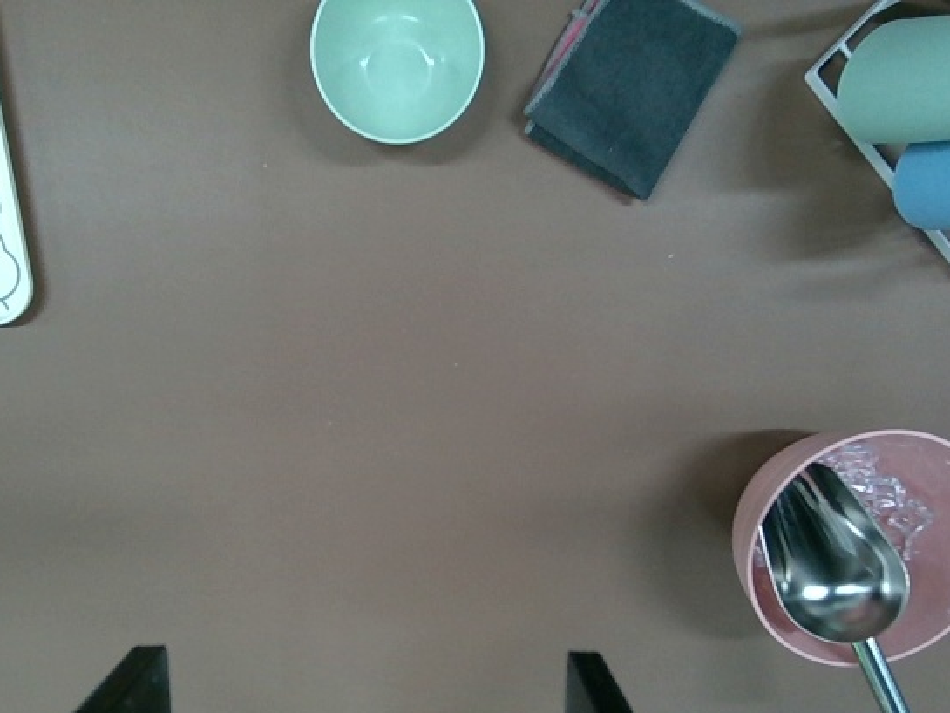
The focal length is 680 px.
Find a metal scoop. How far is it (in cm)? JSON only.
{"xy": [841, 579], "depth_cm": 53.4}
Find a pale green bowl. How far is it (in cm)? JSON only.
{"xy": [396, 61], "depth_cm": 49.9}
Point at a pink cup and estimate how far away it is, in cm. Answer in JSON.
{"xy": [929, 466], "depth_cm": 53.2}
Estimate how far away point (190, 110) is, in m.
0.515
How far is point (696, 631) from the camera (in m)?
0.627
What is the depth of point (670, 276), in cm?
55.1
